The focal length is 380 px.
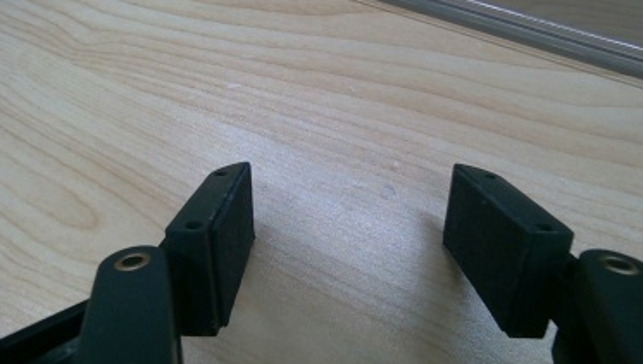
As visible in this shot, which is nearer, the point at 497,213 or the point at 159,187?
the point at 497,213

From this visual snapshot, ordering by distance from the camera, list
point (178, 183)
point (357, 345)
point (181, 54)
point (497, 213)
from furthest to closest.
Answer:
point (181, 54) > point (178, 183) > point (357, 345) > point (497, 213)

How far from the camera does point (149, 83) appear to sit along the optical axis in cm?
13.8

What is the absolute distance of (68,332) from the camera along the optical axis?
6.2 centimetres

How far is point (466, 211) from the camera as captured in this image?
8.6cm

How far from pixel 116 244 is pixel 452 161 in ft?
0.35

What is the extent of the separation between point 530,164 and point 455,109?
0.03m

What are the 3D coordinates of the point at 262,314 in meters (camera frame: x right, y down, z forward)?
(-0.016, 0.035, 0.100)

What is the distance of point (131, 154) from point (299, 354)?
0.271 ft

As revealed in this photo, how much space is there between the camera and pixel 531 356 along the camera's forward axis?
9.6cm

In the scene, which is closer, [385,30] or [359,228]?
[359,228]

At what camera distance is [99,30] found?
5.96 inches

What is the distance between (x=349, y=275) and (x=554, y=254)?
0.174ft

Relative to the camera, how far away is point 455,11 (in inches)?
6.14

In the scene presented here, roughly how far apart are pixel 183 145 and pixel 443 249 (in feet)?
0.29

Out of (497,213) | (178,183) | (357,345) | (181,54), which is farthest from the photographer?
(181,54)

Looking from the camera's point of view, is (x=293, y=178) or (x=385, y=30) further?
(x=385, y=30)

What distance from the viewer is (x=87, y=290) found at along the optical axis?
0.10 m

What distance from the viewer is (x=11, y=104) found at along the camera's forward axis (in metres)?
0.13

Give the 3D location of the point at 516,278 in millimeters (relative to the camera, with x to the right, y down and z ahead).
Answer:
(36, 18, 69)

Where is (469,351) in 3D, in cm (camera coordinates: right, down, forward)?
(3.8, 4.3, 9.6)

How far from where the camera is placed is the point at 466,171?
0.09 meters

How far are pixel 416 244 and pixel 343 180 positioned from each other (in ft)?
0.10
